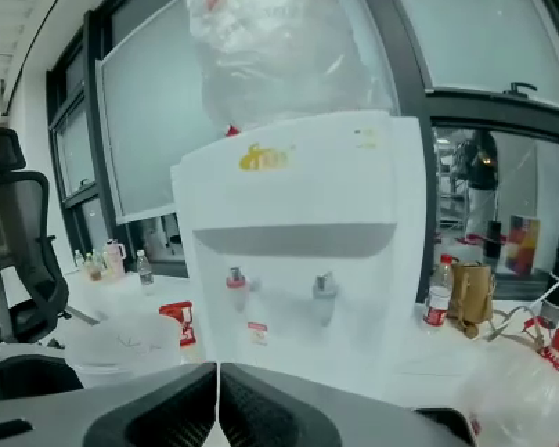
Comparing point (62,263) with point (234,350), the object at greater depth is point (62,263).
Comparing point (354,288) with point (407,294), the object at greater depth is point (354,288).
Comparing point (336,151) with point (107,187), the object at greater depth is point (107,187).
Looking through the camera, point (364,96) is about 11.2 inches away.
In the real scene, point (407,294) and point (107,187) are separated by 64.0 inches, point to point.
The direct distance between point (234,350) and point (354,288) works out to 9.2 inches.
